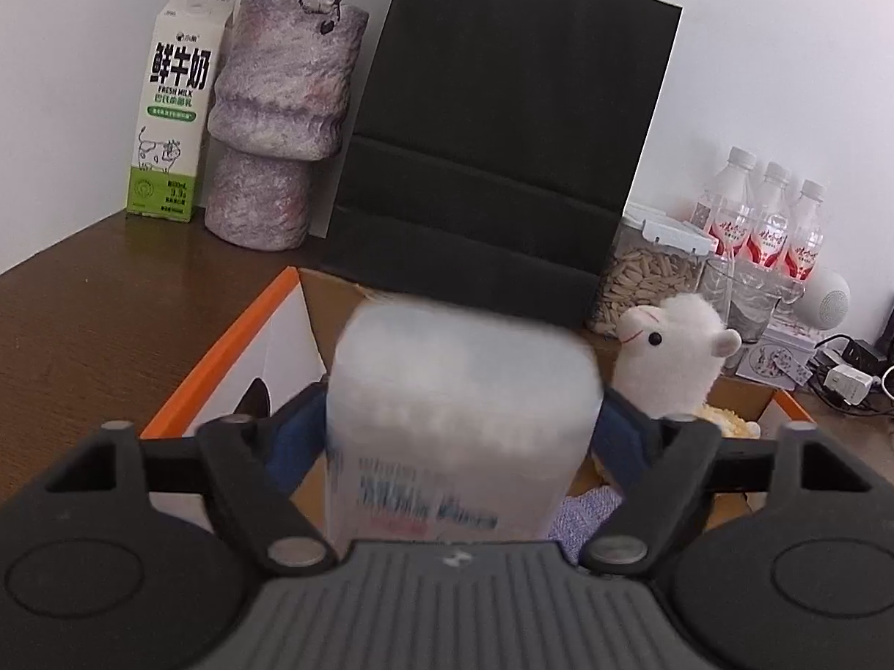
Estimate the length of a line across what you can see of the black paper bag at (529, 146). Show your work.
Real span ≈ 25.1 cm
Edges: (362, 96), (632, 177)
Apparent span = √((632 - 362)² + (177 - 96)²) = 282 px
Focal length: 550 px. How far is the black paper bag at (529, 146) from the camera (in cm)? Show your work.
Depth = focal length · real span / apparent span = 550 · 25.1 / 282 = 49.0 cm
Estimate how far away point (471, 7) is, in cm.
44.4
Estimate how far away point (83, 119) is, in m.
0.554
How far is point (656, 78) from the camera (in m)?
0.450
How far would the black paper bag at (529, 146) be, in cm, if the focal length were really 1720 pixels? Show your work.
Depth = focal length · real span / apparent span = 1720 · 25.1 / 282 = 153.1 cm
